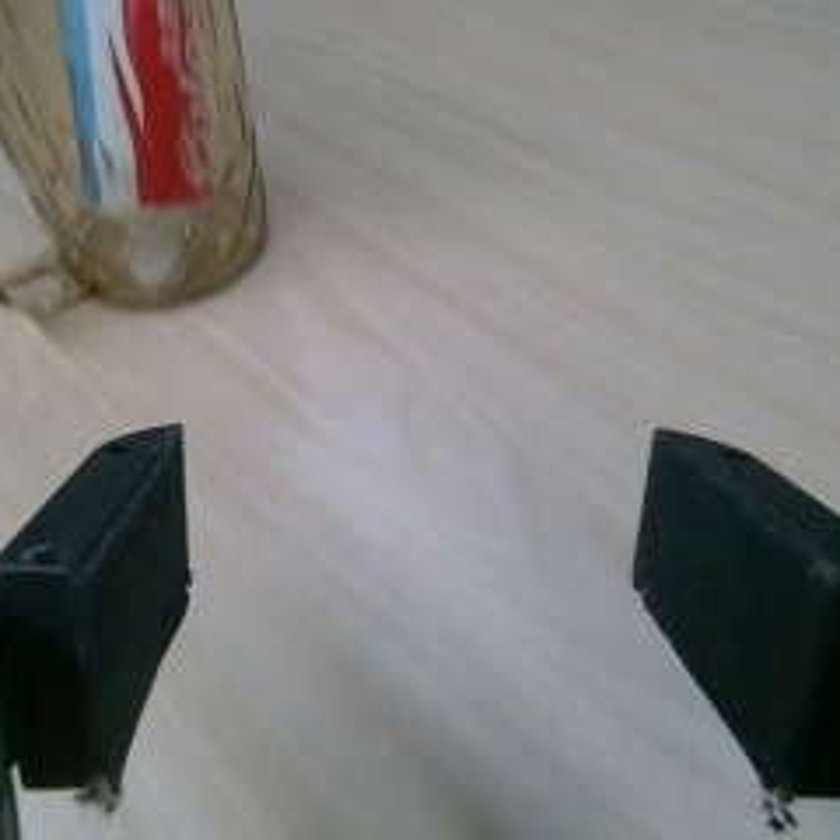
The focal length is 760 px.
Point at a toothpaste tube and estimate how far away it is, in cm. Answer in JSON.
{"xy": [124, 36], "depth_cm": 18.1}
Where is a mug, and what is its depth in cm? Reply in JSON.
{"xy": [106, 78], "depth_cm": 18.7}
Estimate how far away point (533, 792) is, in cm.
14.9
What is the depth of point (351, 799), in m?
0.151
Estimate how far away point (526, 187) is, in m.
0.271
